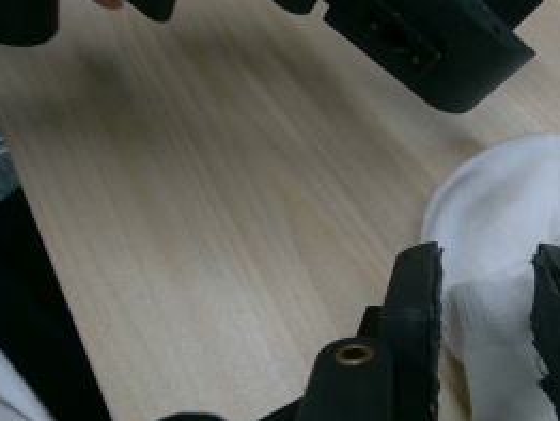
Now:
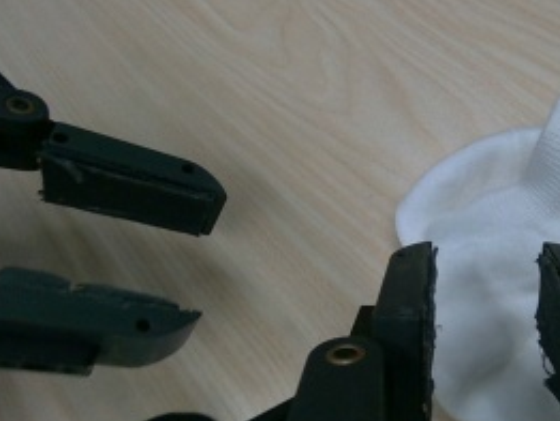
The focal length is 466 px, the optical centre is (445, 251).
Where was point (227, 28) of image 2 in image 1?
out of view
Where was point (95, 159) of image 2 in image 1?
moved
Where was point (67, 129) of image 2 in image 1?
moved
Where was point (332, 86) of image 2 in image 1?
out of view
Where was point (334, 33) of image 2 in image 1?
out of view
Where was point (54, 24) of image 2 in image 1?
out of view
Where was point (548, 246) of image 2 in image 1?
on the gripper
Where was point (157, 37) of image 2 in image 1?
out of view
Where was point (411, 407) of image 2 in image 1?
on the gripper
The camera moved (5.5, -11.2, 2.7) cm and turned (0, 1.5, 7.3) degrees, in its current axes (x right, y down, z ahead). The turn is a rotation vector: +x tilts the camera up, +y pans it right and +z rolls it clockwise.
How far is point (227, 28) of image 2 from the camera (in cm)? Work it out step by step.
Match in image 1: out of view, so can't triangulate
Depth ≈ 19.9 cm
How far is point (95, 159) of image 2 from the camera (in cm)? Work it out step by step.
Match in image 1: it moved, so can't triangulate
Depth ≈ 11.3 cm
